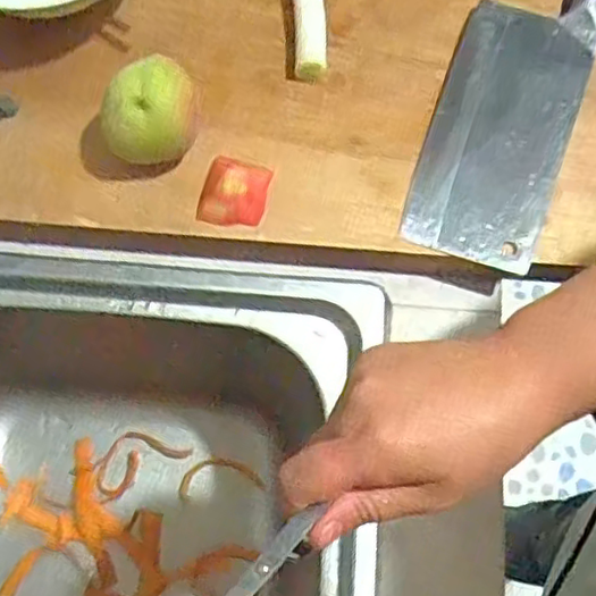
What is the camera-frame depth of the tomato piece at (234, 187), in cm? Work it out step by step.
Edge pixels: (243, 162), (224, 227)
True size across the line of sight ≈ 4.3 cm
Apparent size = √((243 − 224)² + (227 − 162)²) = 68 px
Focal length ≈ 700 px
Distance from the camera = focal length × true size / apparent size = 700 × 4.3 / 68 = 44.3 cm
